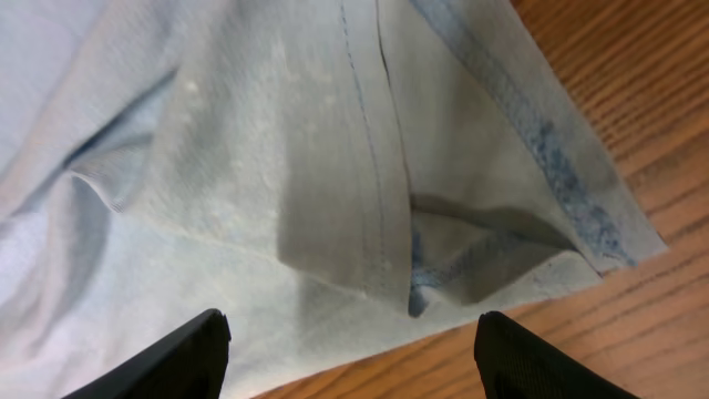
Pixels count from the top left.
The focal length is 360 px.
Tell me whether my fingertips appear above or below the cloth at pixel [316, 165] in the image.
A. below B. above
A.
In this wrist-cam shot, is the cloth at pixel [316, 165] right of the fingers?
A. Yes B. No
B.
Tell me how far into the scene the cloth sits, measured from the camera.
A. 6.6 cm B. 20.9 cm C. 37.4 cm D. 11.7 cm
D.
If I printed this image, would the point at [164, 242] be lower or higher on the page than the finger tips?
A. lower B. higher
B.
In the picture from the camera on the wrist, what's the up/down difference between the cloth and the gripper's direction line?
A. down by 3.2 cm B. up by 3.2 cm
B.
